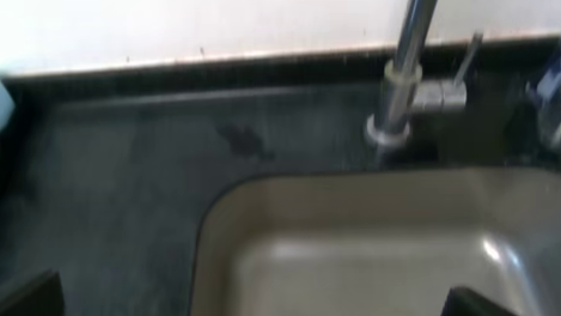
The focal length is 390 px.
Input: how far away is the faucet from the camera in this shot
I need it in inches.
Output: 16 in.
Input: Left/right offset of the faucet with respect to the end effector? I need it in inches.
Output: Right 6 in.
